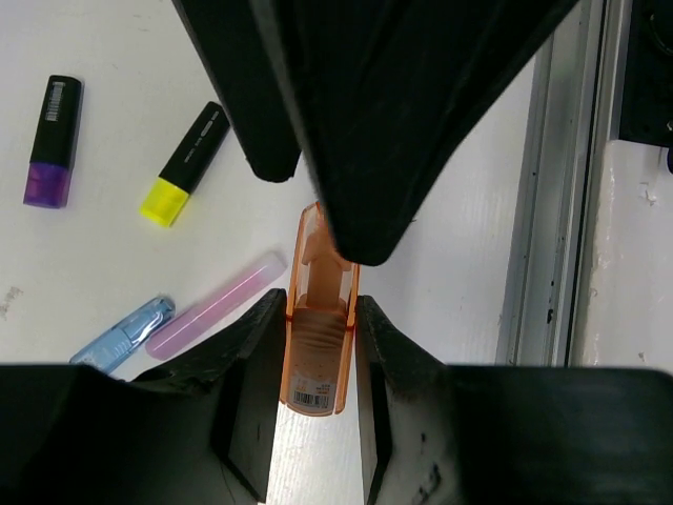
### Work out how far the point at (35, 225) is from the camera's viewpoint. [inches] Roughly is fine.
About 13 inches from the camera.

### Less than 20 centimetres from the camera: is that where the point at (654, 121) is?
No

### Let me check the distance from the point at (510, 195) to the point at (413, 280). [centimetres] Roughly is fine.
Best guess: 11 centimetres.

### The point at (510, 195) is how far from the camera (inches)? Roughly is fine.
Its depth is about 13 inches.

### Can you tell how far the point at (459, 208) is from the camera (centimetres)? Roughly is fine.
Approximately 33 centimetres.

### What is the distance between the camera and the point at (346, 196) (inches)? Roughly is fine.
Looks like 3 inches.

